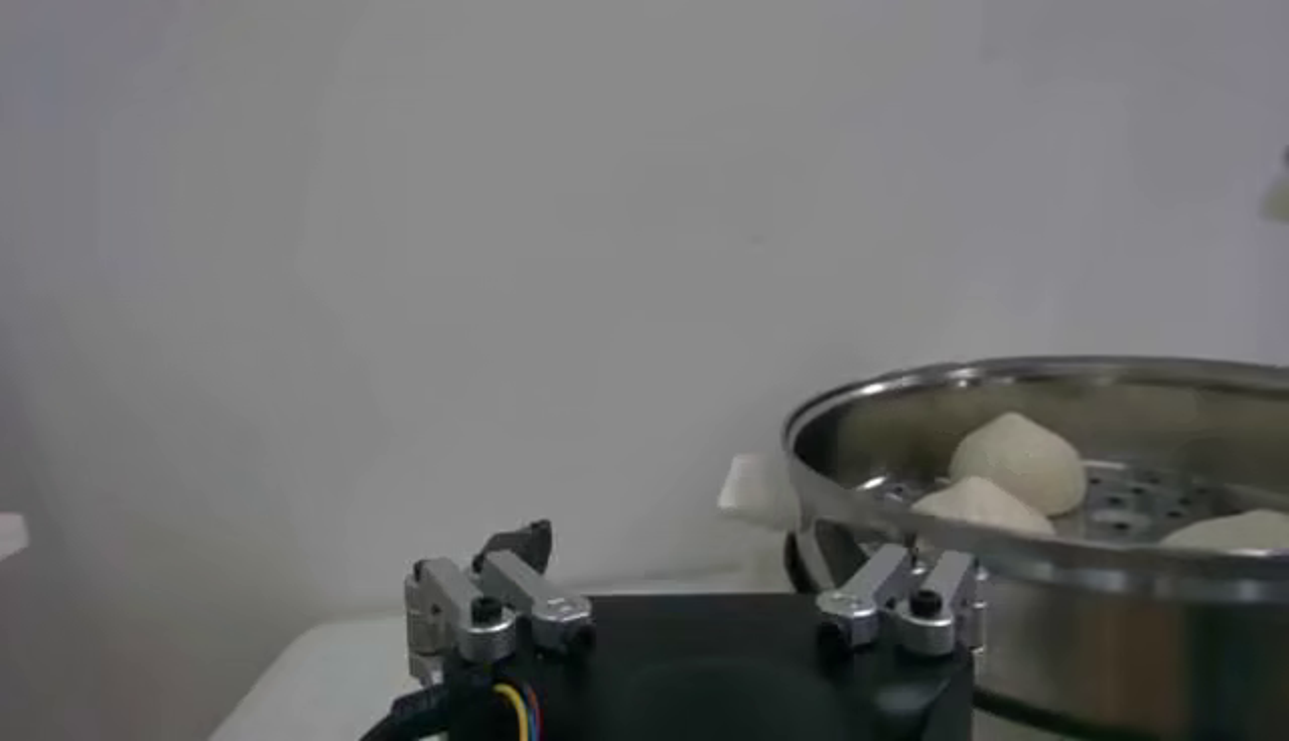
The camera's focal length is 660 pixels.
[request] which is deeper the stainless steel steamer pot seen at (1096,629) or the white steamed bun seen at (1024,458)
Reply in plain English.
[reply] Probably the white steamed bun.
